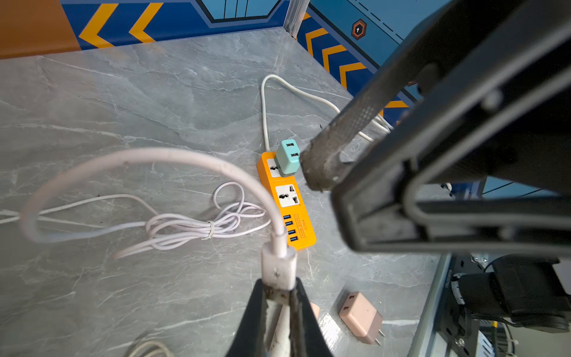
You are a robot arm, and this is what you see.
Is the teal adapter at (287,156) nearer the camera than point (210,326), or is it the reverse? point (210,326)
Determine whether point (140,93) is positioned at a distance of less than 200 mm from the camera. no
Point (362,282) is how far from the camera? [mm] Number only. 324
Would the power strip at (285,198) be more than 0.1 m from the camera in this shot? yes
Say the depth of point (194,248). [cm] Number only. 27
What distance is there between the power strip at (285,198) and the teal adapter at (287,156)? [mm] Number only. 62
